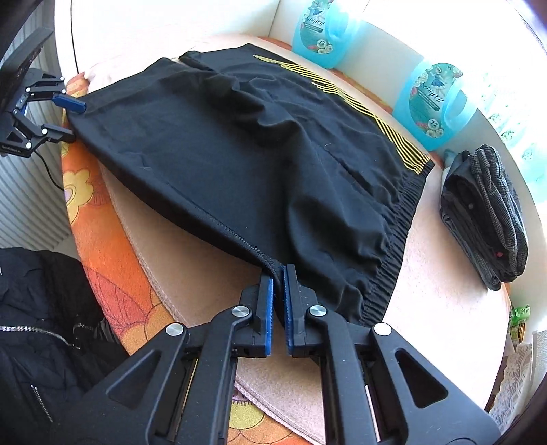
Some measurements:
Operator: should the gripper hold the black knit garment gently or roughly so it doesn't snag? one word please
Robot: gently
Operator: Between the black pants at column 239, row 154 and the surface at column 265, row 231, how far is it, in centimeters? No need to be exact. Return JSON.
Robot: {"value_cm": 8}
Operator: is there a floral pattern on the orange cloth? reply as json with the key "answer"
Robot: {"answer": "yes"}
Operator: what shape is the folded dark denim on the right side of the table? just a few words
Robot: a roughly rectangular folded stack
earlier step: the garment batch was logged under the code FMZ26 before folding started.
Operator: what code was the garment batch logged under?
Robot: the garment batch was logged under the code FMZ26.
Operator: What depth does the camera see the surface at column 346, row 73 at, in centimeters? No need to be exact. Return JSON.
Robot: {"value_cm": 47}
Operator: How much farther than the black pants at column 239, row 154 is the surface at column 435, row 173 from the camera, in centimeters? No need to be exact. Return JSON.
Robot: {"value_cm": 14}
